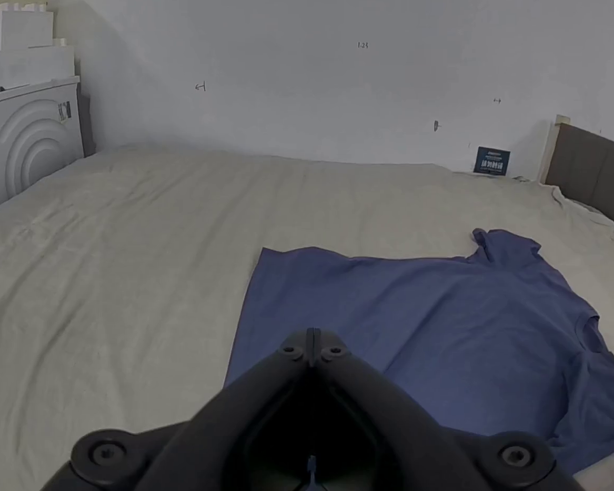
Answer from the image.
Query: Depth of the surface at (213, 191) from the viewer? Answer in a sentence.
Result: Looking through the camera, the surface at (213, 191) is about 778 mm away.
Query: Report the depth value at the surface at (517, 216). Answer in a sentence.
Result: The z-distance from the camera to the surface at (517, 216) is 756 mm.
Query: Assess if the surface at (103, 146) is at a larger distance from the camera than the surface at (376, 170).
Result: Yes.
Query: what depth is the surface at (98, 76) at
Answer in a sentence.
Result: In camera coordinates, the surface at (98, 76) has a depth of 1020 mm.
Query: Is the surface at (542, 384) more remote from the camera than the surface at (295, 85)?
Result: No.
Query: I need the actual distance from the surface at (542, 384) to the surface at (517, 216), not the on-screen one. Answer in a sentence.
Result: As the crow flies, the surface at (542, 384) to the surface at (517, 216) is 610 mm.
